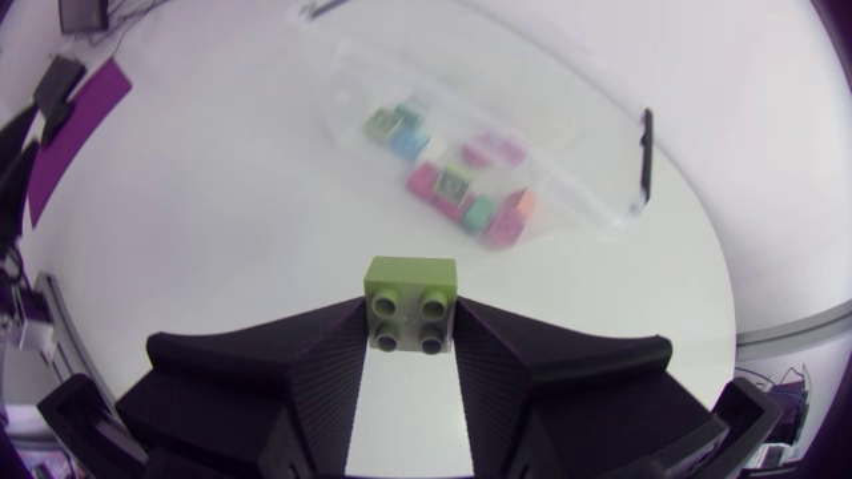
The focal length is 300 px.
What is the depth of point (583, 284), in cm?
32.5
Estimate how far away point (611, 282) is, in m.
0.333
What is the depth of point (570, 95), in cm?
44.8
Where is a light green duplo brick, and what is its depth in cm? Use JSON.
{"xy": [409, 305], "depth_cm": 9.6}
